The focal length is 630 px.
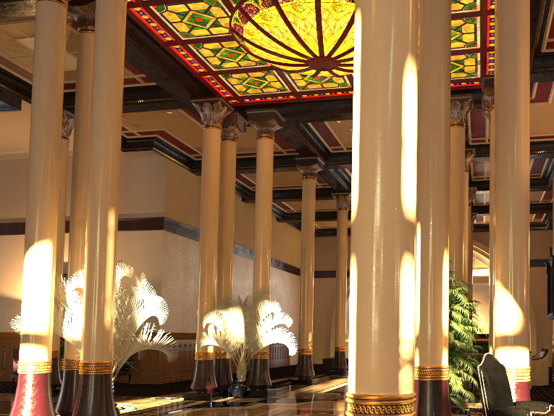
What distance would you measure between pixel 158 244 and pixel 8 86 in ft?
17.5

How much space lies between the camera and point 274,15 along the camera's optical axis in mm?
9751

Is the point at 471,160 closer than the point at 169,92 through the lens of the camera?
No

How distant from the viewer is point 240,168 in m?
18.3

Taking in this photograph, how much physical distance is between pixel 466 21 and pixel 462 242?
13.1 ft

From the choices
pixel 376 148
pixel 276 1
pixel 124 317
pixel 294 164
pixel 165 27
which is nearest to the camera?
pixel 376 148

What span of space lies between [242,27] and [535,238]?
2054cm

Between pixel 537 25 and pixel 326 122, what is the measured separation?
242 inches

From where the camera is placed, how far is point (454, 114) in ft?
40.4

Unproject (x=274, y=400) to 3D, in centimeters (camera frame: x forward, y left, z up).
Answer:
(1181, 1, -368)

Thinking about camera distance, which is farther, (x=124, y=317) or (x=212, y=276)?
(x=212, y=276)

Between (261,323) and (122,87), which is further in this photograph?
(261,323)

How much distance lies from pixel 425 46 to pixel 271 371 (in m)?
17.0

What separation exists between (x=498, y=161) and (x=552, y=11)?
4486 mm

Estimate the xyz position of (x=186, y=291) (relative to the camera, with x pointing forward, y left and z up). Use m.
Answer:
(18.02, 2.50, -2.37)

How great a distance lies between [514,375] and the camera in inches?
233

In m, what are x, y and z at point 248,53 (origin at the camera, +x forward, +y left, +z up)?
(11.24, 0.47, 2.56)

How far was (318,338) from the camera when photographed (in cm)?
2881

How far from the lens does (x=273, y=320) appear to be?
12.4 m

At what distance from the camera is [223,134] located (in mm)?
13843

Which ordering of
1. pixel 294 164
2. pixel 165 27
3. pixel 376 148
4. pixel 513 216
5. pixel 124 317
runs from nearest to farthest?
1. pixel 376 148
2. pixel 513 216
3. pixel 124 317
4. pixel 165 27
5. pixel 294 164

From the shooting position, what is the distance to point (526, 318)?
606 centimetres

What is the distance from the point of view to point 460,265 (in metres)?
11.7
